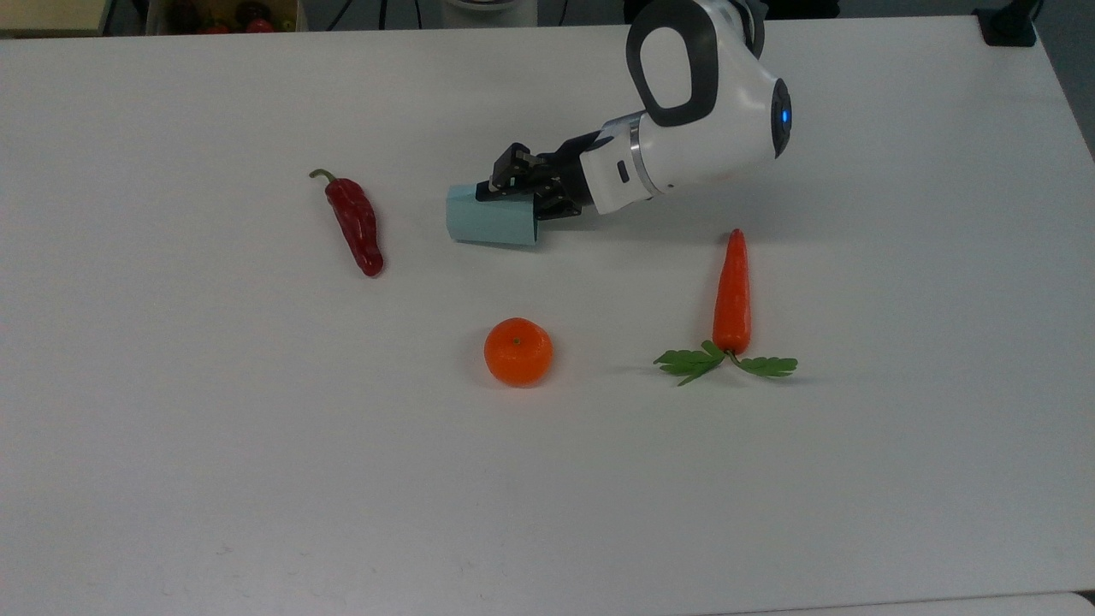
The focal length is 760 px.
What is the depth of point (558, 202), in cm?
86.3
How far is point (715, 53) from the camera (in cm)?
68.3
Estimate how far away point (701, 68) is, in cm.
68.2
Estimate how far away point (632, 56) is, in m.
0.710
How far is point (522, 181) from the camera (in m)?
0.858
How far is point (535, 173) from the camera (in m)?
0.826
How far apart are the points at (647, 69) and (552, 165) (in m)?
0.157
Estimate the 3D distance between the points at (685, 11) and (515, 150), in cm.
22.7
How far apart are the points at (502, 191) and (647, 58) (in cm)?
24.0
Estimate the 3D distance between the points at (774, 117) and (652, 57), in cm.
12.3
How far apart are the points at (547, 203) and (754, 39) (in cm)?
27.8
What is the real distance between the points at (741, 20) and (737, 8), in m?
0.020
